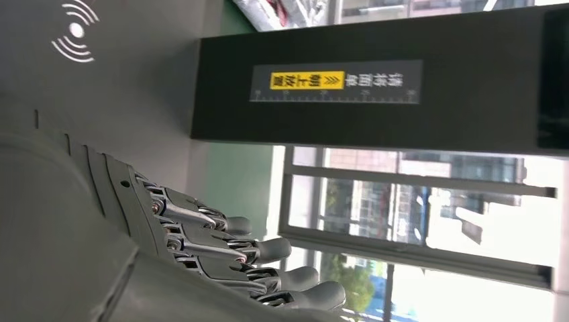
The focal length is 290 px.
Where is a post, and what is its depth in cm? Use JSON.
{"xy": [375, 87], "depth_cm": 32.5}
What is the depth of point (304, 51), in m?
0.359
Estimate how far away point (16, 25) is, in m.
0.222
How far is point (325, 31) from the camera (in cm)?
35.1
